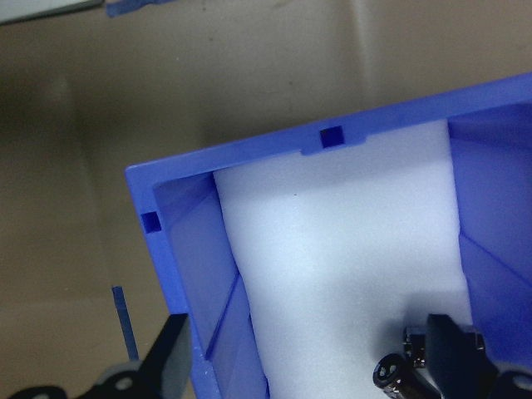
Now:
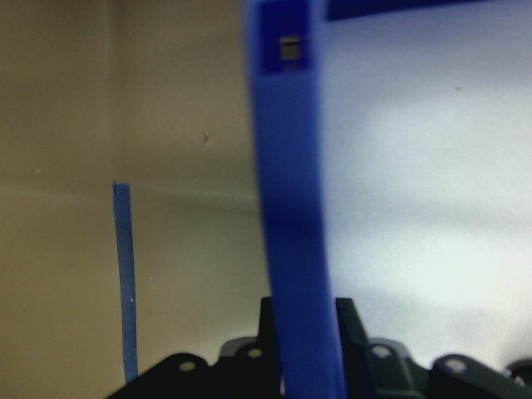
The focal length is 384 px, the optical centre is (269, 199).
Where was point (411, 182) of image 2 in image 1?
[287, 265]
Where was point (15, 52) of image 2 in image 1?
[54, 237]
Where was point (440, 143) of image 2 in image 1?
[296, 239]
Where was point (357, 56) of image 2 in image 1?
[235, 202]
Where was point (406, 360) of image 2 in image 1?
on the gripper
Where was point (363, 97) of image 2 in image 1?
[245, 223]
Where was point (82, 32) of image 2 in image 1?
[89, 219]
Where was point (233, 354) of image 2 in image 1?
on the gripper
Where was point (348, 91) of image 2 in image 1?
[236, 222]
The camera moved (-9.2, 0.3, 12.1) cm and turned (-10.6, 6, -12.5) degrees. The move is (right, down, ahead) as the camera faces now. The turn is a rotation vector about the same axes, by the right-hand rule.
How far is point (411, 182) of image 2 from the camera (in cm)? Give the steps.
Same point in image 1: (287, 265)
Lens distortion: small
Corrected for the turn = (287, 265) rotated by (10.6, -6, 12.5) degrees = (240, 192)
Parallax in x = 240 - 411 = -171 px
Pixels from centre = 240 - 269 = -29 px
Depth = (focal length × move right - pixels from centre × move ahead) / parallax = (384 × (-9.2) - (-29) × 12.1) / (-171) = (-3532.8 - (-350.9)) / (-171) = -3181.9 / (-171) = 18.6 cm
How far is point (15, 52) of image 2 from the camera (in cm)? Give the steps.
Same point in image 1: (54, 237)
Lens distortion: small
Corrected for the turn = (54, 237) rotated by (10.6, -6, 12.5) degrees = (0, 110)
Parallax in y = 110 - 52 = 58 px
Pixels from centre = 110 - 199 = -89 px
Depth = (focal length × move down - pixels from centre × move ahead) / parallax = (384 × 0.3 - (-89) × 12.1) / 58 = (115.2 - (-1076.9)) / 58 = 1192.1 / 58 = 20.6 cm
